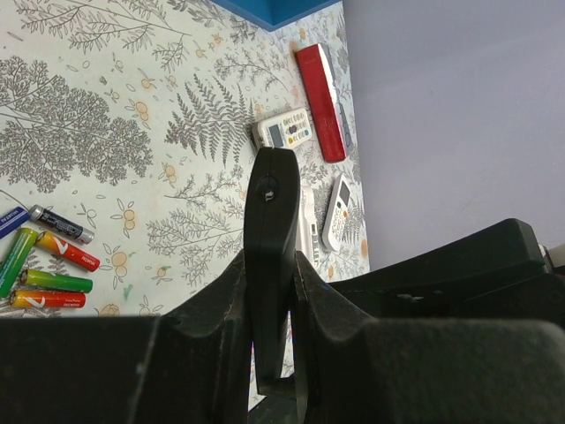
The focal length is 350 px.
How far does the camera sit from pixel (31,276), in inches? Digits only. 8.4
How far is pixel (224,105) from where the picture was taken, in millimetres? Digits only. 396
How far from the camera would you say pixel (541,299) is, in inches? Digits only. 5.4
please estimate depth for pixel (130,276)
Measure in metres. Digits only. 0.280
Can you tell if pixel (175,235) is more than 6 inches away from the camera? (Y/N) Y
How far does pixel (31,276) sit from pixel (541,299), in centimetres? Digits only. 27.0
